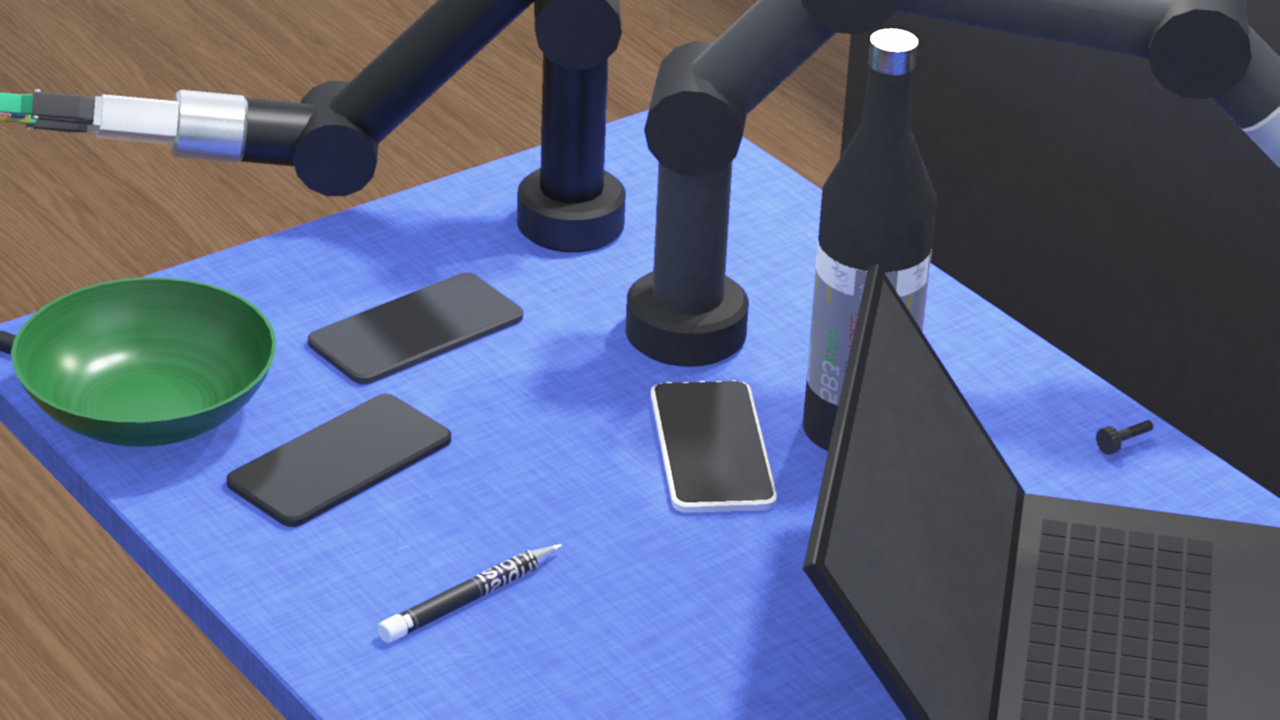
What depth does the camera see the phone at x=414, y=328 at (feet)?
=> About 7.1 ft.
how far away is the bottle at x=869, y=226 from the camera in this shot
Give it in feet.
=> That's 6.4 ft.
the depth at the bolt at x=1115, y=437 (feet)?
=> 6.8 ft, roughly.
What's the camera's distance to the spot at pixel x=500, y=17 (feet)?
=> The spot at pixel x=500, y=17 sits about 7.2 ft away.
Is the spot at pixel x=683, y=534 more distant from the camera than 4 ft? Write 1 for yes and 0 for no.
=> 1
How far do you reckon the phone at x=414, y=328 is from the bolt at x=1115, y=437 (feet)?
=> That's roughly 1.6 ft.
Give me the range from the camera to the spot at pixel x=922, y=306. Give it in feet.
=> It's 6.6 ft away.
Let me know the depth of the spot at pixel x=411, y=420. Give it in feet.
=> 6.8 ft or so.
